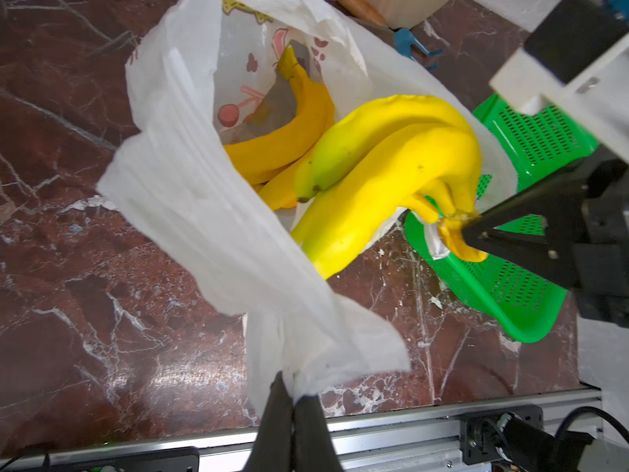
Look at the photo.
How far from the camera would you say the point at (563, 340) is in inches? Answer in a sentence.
I'd estimate 23.4 inches.

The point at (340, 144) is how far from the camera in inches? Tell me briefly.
6.5 inches, roughly.

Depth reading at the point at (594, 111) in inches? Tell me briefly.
Roughly 5.5 inches.

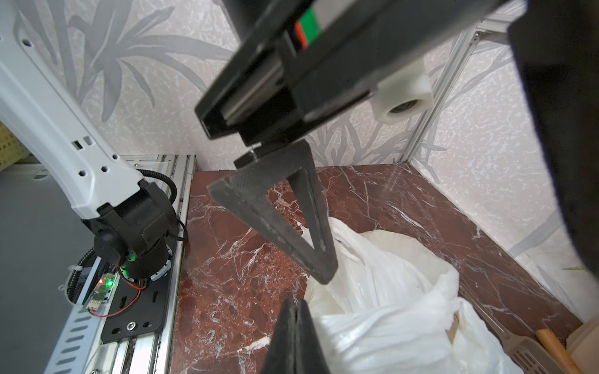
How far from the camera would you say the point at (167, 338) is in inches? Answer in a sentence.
I'd estimate 11.3 inches.

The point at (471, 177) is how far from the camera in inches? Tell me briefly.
23.5 inches, roughly.

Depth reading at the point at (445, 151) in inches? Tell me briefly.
Roughly 25.9 inches.

